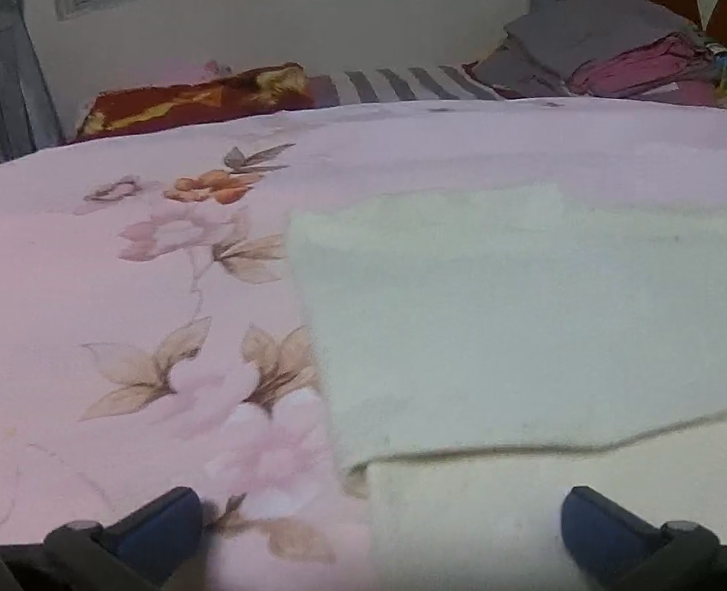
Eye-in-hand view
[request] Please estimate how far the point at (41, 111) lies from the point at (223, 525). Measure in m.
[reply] About 1.76 m apart.
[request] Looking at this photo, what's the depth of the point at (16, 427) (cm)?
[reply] About 16 cm.
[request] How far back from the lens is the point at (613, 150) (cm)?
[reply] Its depth is about 33 cm.
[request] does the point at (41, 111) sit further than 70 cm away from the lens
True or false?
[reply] true
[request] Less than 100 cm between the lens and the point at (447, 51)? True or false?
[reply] false
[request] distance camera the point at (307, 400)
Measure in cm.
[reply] 17 cm.
